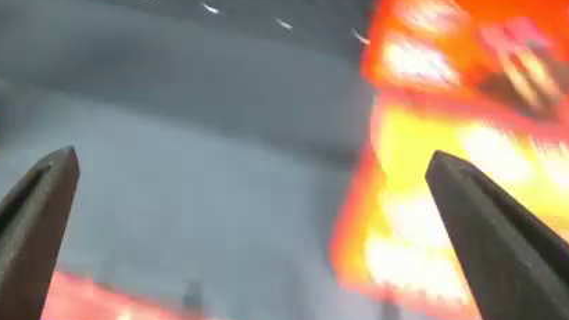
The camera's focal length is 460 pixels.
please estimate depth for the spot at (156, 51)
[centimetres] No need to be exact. 42 centimetres
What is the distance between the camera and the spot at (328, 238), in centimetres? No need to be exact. 30 centimetres
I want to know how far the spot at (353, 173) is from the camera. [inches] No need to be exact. 14 inches
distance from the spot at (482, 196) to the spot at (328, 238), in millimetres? 203 millimetres
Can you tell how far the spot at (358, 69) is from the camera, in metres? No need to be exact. 0.44 metres
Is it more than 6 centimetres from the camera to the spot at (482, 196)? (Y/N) Y
